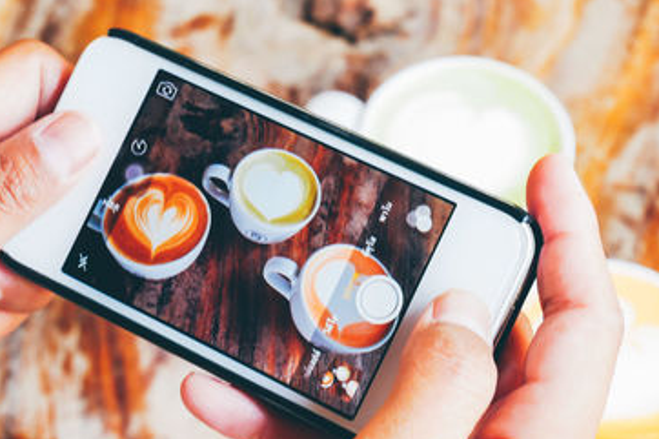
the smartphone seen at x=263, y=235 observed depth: 22.4 cm
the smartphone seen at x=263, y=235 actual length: 10.3 cm
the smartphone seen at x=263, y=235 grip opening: 6.4 cm
